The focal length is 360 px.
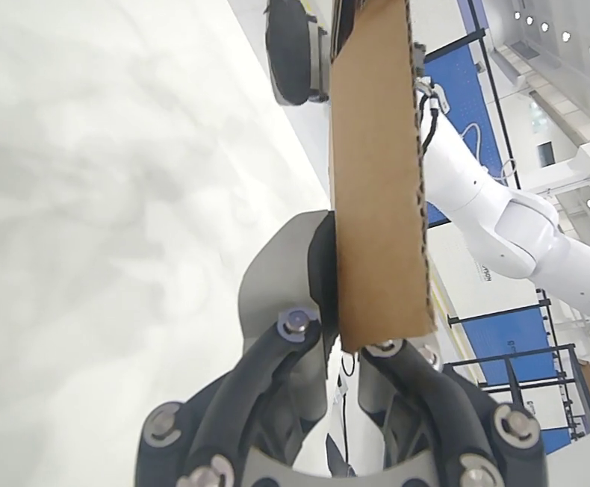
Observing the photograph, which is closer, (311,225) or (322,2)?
(311,225)

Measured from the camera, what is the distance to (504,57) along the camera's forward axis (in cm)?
586.8

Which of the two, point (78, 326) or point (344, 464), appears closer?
point (78, 326)

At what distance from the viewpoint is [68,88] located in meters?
0.31

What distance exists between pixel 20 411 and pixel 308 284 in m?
0.23

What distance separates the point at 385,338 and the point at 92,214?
28.9 centimetres

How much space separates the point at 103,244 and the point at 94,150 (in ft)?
0.27

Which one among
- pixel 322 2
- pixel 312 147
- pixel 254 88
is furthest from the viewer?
pixel 322 2

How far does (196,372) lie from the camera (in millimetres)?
350

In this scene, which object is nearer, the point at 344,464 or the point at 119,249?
the point at 119,249

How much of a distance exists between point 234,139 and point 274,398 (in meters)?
0.46

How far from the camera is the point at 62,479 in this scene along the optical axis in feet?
0.77

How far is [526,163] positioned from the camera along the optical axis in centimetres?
547.3

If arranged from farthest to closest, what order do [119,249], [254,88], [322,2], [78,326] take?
[322,2], [254,88], [119,249], [78,326]

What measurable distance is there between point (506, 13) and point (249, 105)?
7.58 meters

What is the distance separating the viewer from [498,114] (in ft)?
8.36

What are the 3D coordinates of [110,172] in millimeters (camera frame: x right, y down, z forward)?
(-158, -61, 327)

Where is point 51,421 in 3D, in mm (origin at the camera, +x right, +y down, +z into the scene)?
(-155, 113, 240)

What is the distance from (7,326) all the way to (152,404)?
121mm

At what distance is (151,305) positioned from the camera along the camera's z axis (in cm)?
32.8

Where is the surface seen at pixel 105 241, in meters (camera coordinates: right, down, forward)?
(-0.152, -0.002, 0.307)

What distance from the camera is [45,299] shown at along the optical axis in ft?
0.85

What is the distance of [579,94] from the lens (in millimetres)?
5108
